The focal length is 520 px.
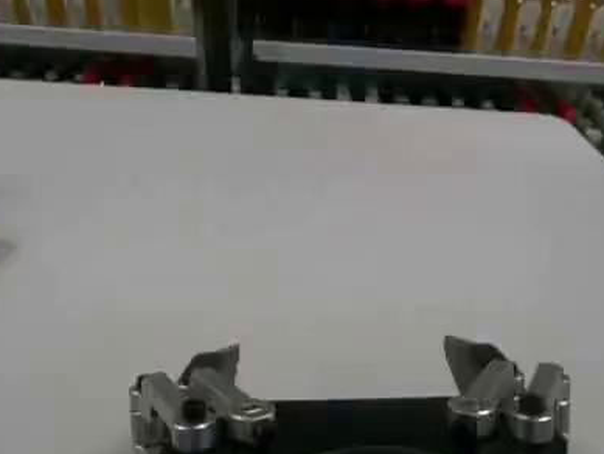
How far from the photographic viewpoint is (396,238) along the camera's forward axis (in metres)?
0.38

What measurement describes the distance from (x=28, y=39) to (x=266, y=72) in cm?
48.8

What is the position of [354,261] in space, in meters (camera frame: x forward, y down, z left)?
(0.352, 0.024, -0.037)

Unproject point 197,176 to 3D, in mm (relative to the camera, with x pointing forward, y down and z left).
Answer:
(445, -42, 88)

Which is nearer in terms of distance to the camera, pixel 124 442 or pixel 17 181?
pixel 124 442

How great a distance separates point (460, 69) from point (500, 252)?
0.80 meters

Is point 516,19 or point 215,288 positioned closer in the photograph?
point 215,288

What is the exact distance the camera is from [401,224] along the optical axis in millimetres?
394

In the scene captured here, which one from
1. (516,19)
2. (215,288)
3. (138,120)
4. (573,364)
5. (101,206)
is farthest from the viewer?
(516,19)

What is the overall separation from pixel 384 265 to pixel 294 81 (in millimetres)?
1009

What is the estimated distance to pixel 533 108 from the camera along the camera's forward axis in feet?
3.78

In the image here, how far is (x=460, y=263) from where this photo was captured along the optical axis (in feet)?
1.16

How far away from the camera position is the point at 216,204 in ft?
1.34

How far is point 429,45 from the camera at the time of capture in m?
1.07

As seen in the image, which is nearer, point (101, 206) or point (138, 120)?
point (101, 206)

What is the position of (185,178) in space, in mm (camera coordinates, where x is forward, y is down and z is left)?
(442, -41, 97)

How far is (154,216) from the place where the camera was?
39.0cm

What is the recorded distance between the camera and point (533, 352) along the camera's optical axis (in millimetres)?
285

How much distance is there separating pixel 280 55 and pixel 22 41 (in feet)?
1.74

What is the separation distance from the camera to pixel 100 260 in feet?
1.13

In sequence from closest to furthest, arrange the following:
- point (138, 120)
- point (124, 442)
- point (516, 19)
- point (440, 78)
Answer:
1. point (124, 442)
2. point (138, 120)
3. point (516, 19)
4. point (440, 78)

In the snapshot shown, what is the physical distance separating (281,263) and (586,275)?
0.21 m

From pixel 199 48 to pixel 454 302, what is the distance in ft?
2.77
